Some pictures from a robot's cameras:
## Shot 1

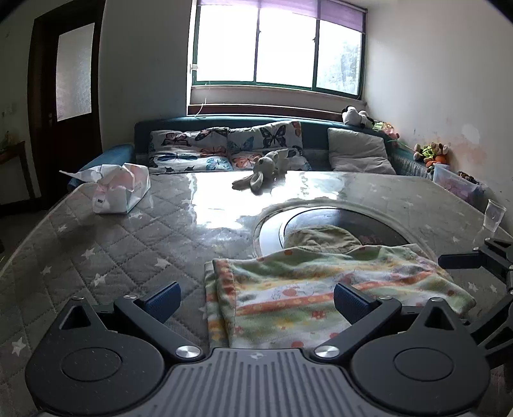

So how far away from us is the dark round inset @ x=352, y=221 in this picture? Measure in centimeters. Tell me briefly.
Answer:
The depth is 41.5cm.
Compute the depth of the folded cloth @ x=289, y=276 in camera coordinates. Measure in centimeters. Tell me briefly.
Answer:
Depth: 26.0cm.
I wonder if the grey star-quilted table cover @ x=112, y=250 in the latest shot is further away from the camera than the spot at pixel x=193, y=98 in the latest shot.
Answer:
No
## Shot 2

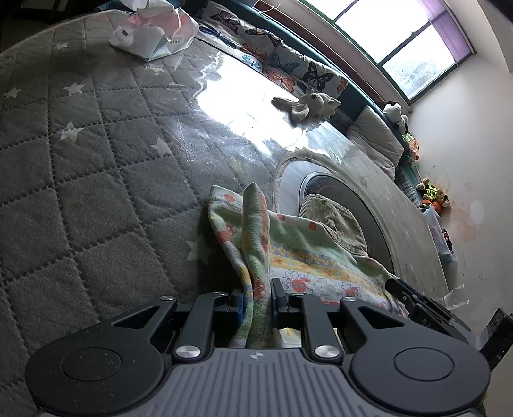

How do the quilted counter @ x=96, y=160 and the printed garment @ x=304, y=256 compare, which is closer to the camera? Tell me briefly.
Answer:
The quilted counter is closer to the camera.
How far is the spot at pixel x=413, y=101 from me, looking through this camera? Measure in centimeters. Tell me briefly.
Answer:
The spot at pixel x=413, y=101 sits about 216.9cm away.
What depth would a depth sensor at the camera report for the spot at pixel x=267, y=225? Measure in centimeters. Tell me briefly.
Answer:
Maybe 16.9cm.
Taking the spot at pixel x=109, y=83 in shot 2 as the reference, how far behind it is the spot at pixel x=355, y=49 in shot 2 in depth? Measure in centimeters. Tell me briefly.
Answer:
Roughly 156.7cm farther from the camera.
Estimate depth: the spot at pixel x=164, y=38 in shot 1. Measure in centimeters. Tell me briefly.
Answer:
Close to 133.5cm.
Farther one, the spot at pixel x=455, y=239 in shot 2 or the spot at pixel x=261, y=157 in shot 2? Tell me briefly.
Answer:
The spot at pixel x=455, y=239 in shot 2 is further.
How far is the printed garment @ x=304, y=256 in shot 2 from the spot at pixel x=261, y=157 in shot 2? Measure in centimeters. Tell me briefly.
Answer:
approx 13.1cm
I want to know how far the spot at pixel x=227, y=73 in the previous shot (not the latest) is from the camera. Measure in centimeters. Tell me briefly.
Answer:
The depth is 220.8cm.
